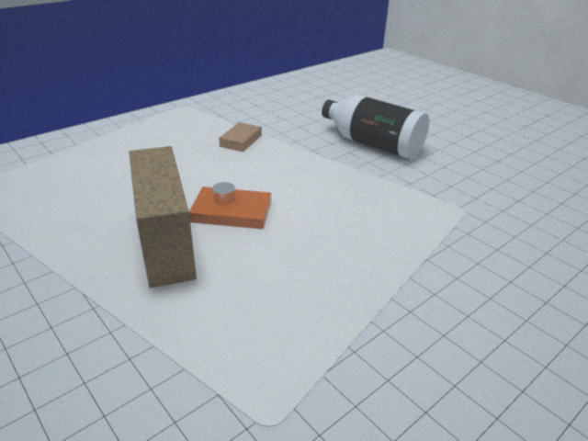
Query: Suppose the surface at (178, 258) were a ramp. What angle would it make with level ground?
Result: ~90°.
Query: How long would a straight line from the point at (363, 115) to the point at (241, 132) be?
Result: ~18.7 centimeters.
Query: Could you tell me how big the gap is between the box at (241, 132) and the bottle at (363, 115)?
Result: ~9.9 centimeters.
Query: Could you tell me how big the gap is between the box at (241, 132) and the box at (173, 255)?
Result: ~16.6 centimeters.
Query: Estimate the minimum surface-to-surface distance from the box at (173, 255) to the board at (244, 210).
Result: ~0.7 centimeters.
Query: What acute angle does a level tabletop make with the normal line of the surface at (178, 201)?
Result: ~90°.
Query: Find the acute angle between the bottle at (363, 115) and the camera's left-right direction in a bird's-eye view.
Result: ~37°.
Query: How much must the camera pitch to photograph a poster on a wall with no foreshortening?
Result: ~35°.
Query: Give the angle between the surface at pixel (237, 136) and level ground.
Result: ~1°.
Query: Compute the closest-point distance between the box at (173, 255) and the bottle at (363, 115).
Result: ~28.6 centimeters.
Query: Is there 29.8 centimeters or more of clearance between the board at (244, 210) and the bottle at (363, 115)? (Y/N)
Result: N.
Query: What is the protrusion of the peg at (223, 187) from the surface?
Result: ~1.6 centimeters.
